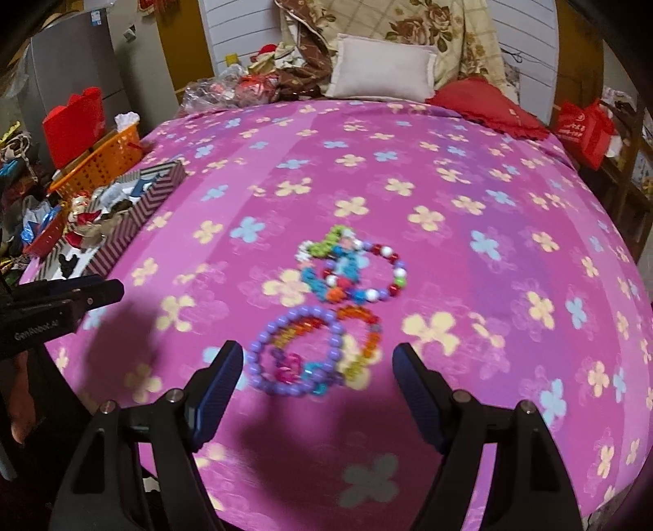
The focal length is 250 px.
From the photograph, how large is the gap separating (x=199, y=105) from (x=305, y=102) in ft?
1.540

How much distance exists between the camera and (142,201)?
292 mm

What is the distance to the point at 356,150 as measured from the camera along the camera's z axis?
1.179 feet

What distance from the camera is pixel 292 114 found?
1.765ft

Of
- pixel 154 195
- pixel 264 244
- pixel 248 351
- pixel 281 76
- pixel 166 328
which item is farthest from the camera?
pixel 281 76

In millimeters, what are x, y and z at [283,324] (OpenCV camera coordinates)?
(-23, 32, 175)

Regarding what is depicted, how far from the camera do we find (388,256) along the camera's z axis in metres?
0.211

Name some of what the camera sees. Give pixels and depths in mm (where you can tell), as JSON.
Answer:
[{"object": "striped box", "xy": [135, 213], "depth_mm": 283}, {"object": "red bag", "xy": [583, 126]}]

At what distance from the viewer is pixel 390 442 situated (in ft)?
0.410

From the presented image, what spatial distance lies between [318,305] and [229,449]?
0.126m

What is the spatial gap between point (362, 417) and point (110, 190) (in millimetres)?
514

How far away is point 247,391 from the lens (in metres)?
0.156

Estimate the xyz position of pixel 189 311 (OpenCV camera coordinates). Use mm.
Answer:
(-112, 29, 202)

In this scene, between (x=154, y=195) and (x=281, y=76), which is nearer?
(x=154, y=195)

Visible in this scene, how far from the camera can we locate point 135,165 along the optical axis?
1.734 feet

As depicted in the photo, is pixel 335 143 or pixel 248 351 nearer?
pixel 248 351

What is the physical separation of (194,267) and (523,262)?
344mm

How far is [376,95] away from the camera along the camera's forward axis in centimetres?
71.0
